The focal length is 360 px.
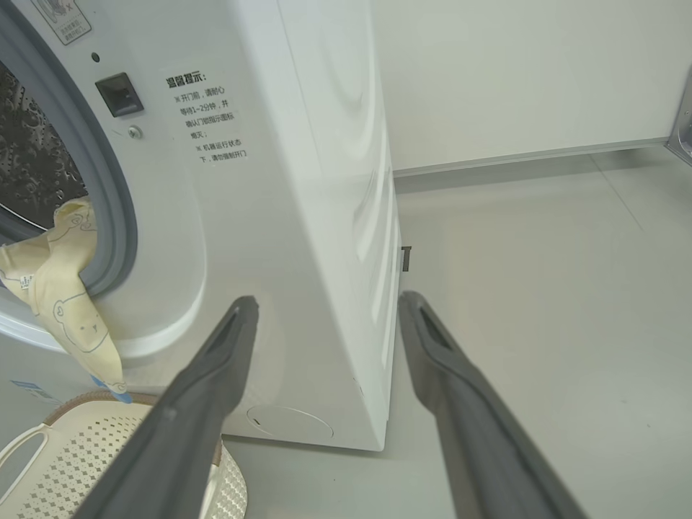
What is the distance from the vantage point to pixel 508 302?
619 mm

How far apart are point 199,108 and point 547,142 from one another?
81.8 centimetres

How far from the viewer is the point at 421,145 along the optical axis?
2.692ft

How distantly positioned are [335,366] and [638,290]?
0.549 m

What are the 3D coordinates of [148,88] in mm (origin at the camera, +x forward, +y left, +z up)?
(191, 111, 96)

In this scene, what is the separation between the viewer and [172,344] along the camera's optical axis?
13.56 inches

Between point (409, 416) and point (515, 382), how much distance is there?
15.7 cm

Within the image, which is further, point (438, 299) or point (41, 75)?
point (438, 299)

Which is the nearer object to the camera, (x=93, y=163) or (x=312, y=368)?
(x=93, y=163)

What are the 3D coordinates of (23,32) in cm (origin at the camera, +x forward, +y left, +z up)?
(18.0, 17.9, 12.6)

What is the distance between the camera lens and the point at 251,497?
45.7cm

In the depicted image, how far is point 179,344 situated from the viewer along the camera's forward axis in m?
0.340

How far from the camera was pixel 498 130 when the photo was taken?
2.562 feet

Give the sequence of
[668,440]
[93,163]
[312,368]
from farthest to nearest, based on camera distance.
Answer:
1. [668,440]
2. [312,368]
3. [93,163]

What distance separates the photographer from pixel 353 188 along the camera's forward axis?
330 millimetres

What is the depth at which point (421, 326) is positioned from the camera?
93 millimetres

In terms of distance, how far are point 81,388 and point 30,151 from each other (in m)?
0.355

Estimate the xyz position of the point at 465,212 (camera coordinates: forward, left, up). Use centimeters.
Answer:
(83.5, -27.4, 11.0)

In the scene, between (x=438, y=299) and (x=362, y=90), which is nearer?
(x=362, y=90)

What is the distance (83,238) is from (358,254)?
0.917 feet

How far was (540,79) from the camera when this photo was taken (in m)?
0.706

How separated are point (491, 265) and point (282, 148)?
59.3 centimetres

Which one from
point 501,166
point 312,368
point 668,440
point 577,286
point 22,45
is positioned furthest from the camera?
point 501,166
